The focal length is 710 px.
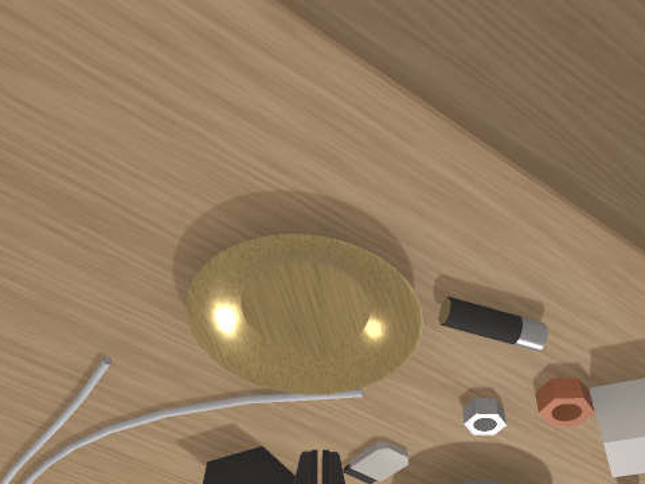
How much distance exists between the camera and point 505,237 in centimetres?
40.6

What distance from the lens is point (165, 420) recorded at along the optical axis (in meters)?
0.552

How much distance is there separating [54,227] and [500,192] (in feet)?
0.852

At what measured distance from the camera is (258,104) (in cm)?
35.9

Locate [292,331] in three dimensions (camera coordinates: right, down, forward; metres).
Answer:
(-0.020, 0.058, 0.467)

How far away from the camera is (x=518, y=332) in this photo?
435mm

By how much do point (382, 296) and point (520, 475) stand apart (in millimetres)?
241

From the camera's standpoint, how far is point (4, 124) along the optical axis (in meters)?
0.378

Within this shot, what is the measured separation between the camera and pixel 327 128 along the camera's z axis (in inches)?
14.41

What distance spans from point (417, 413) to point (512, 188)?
0.694 feet

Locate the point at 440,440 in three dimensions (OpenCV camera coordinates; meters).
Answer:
(0.090, 0.152, 0.545)

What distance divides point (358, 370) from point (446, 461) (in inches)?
5.74

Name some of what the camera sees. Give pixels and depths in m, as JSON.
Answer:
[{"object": "plate", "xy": [304, 313], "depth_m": 0.455}, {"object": "block", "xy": [636, 426], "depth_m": 0.458}, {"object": "nut", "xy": [562, 394], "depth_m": 0.476}, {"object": "battery", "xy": [493, 324], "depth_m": 0.432}, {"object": "plug", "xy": [376, 463], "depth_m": 0.558}]

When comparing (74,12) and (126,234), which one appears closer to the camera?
(74,12)

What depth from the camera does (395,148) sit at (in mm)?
371

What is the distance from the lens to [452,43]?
997mm
